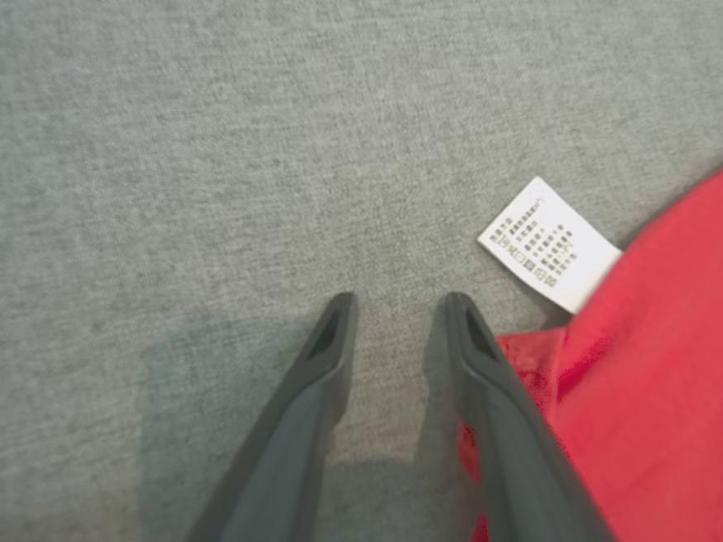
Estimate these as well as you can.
### I need the width of the care label seen at [549, 245]. Report lengths in metres.
~0.034 metres

### Which is closer to the camera if you compare the care label seen at [549, 245] and the cushion seen at [109, 206]?
the cushion

